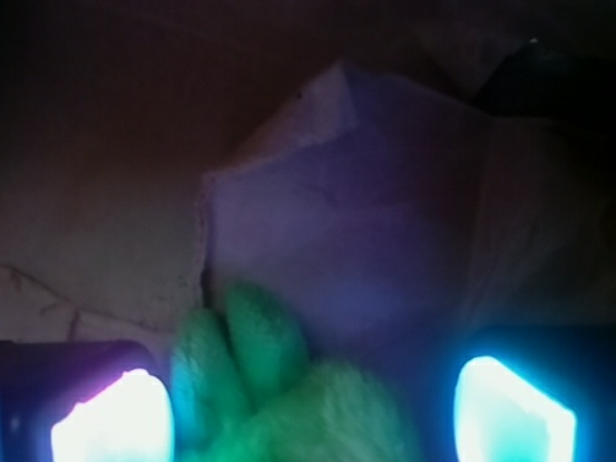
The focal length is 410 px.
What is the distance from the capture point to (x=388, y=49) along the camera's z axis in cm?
8.3

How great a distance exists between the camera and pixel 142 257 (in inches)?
3.00

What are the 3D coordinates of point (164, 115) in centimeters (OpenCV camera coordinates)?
(-2.9, -2.3, 7.9)

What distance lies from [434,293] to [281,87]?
0.052 metres

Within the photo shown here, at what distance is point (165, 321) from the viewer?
0.076 metres

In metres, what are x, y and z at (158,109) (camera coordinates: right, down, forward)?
(-0.030, -0.024, 0.079)

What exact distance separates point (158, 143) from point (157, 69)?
0.015m

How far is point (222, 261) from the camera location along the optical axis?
7.8cm

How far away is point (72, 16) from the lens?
76mm

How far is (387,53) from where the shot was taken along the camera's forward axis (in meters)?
0.084

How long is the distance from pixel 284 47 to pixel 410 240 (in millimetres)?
48

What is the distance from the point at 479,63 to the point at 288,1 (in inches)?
1.65

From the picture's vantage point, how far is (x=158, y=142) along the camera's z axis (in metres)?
0.079

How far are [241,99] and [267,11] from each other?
2.0 cm

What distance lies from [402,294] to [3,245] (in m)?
0.074

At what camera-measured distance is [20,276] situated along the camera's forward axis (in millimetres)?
69

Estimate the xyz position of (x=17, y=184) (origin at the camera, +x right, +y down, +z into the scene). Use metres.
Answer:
(-0.054, -0.009, 0.071)

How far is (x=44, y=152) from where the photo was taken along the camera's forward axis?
7.3 cm
